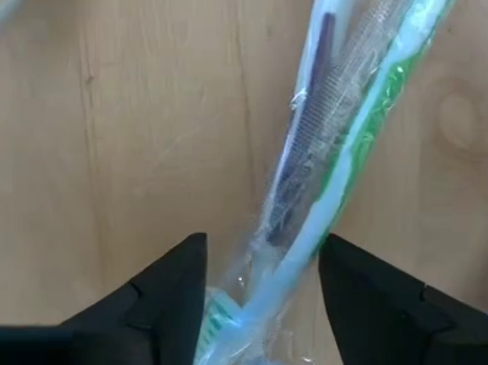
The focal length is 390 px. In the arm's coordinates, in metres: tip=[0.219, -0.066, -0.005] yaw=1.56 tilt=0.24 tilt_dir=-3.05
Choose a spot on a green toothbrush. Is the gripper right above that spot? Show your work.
Green toothbrush: pixel (338, 159)
Going straight down, the gripper lands at: (261, 250)
Offset right in the picture ≈ 0.019 m
Offset up in the picture ≈ 0.025 m
Picture right, in the arm's axes = (cos(yaw), sin(yaw)) = (cos(1.56), sin(1.56)) = (0.011, 1.000)
Picture up, in the arm's axes = (-sin(yaw), cos(yaw)) = (-1.000, 0.011)
Move = offset right × picture right + offset up × picture up = 0.019 × (0.011, 1.000) + 0.025 × (-1.000, 0.011) = (-0.025, 0.019) m
Goal = tip + move = (0.219, -0.066) + (-0.025, 0.019) = (0.194, -0.047) m
Length of the move = √((-0.025)² + 0.019²) = 0.031 m
Lined up (within 0.02 m)? 0.031 ≥ 0.02, so no
